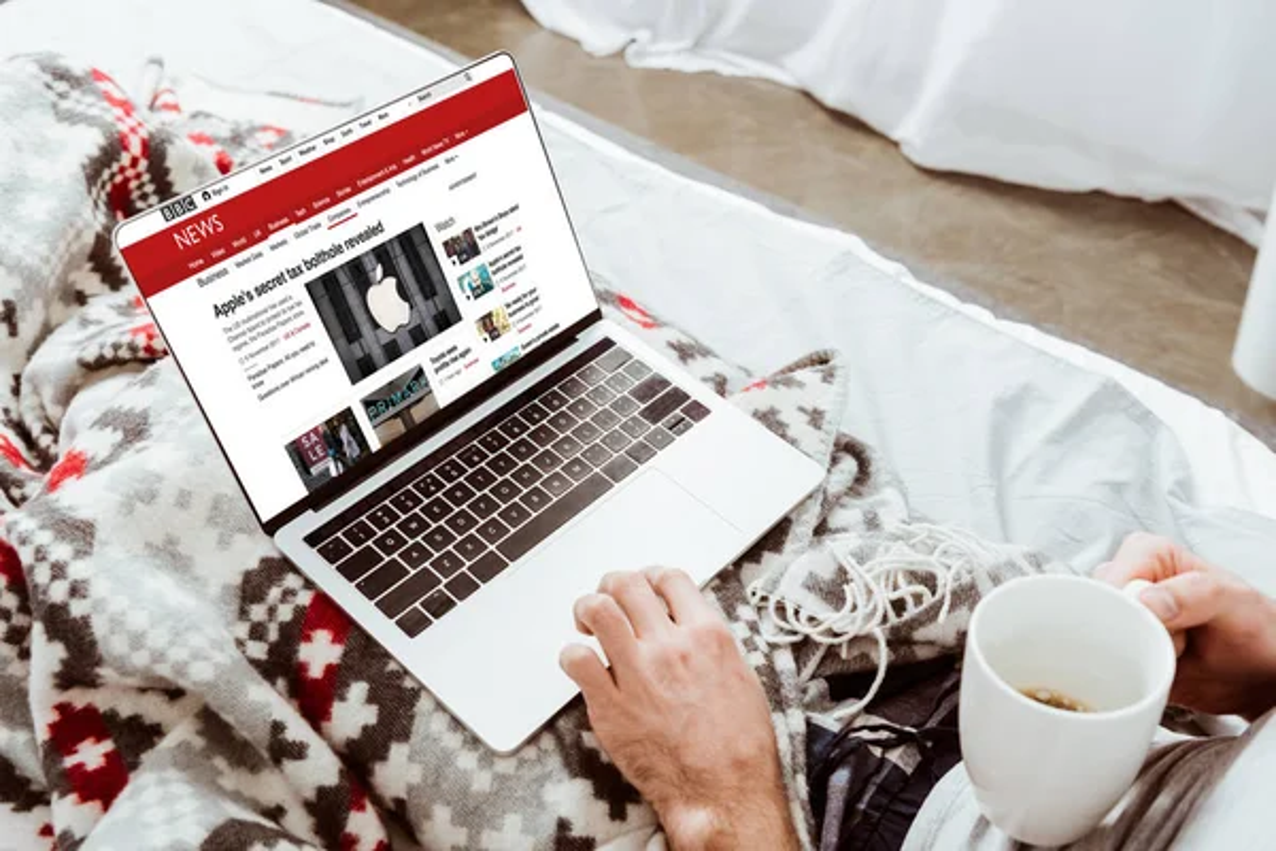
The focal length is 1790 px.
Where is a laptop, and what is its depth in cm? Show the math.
Position in the image: (447, 392)
Edges: (249, 169), (600, 577)
Apparent size = √((600 - 249)² + (577 - 169)²) = 538 px
Real size ≈ 35.9 cm
Depth = focal length · real size / apparent size = 1790 · 35.9 / 538 = 119.4 cm
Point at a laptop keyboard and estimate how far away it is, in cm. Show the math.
Position in the image: (505, 486)
Edges: (356, 583), (666, 379)
Apparent size = √((666 - 356)² + (583 - 379)²) = 371 px
Real size ≈ 25.2 cm
Depth = focal length · real size / apparent size = 1790 · 25.2 / 371 = 121.6 cm
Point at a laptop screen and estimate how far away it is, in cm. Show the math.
Position in the image: (360, 277)
Edges: (194, 388), (547, 162)
Apparent size = √((547 - 194)² + (388 - 162)²) = 419 px
Real size ≈ 27.6 cm
Depth = focal length · real size / apparent size = 1790 · 27.6 / 419 = 117.9 cm
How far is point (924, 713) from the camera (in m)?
1.16
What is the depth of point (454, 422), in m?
1.25
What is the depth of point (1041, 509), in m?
1.33
